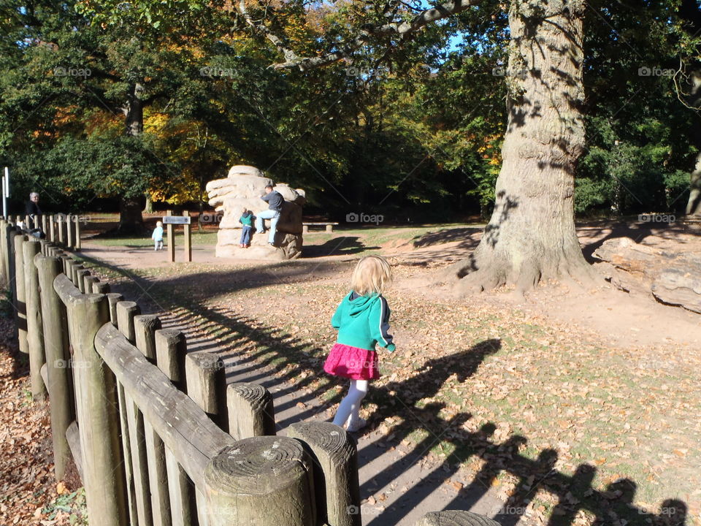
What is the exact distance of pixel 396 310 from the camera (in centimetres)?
899

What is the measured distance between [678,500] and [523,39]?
7.96 m

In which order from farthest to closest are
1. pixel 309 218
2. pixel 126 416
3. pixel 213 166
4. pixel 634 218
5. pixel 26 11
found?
pixel 309 218, pixel 213 166, pixel 26 11, pixel 634 218, pixel 126 416

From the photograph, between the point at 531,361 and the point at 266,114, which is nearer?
the point at 531,361

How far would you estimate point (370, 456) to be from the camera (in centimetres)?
459

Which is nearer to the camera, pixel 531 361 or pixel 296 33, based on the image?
pixel 531 361

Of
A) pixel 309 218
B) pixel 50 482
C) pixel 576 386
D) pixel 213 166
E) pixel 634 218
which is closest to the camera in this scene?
pixel 50 482

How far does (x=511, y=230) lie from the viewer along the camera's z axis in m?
10.0

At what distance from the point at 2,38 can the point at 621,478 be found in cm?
2593

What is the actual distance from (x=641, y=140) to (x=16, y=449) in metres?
33.4

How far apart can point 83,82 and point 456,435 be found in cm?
2321

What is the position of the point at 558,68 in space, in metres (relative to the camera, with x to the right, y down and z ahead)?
(3.37, -3.16, 9.72)

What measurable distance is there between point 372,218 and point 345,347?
32642mm

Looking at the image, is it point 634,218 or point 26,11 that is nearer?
point 634,218

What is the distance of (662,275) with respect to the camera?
8.47 m

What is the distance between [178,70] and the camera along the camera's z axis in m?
23.5

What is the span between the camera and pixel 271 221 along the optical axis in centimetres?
1756

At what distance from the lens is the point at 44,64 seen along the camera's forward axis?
21891 millimetres

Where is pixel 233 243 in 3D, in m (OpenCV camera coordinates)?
(-3.50, -0.58, 17.91)

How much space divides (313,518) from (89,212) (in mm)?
41887

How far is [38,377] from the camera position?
17.6 feet

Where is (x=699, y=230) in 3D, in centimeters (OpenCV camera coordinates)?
(820, -76, 1406)

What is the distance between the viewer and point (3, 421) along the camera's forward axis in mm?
5426
